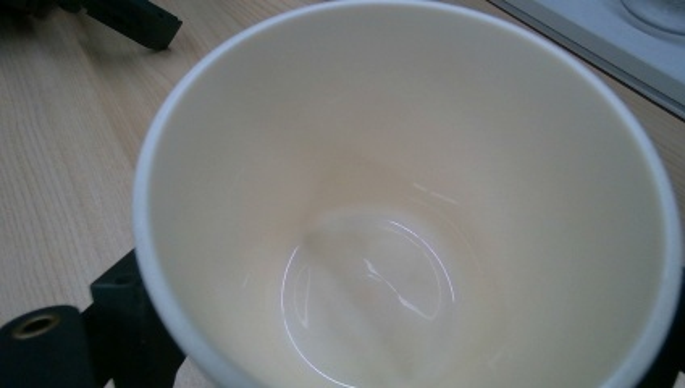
what depth is the cup seen at (404, 201) at
(in mm) Roughly is fine. 135
i need the depth for the spot at pixel (125, 210)
(in mm) Roughly is fine. 152
Estimate how far the spot at pixel (125, 210) lies from the spot at pixel (57, 160) in the physical scene. (in mm) Roughly is fine. 49
Guess how far the spot at pixel (57, 160) is from the lens. (in mm) Roughly is fine. 166
What is the direct line distance between the spot at pixel (600, 44) and the cup seen at (404, 201), in mm? Roughly is fine. 154
how far away is the spot at pixel (92, 160) from the camera in this shot
(in mm) Roughly is fine. 166
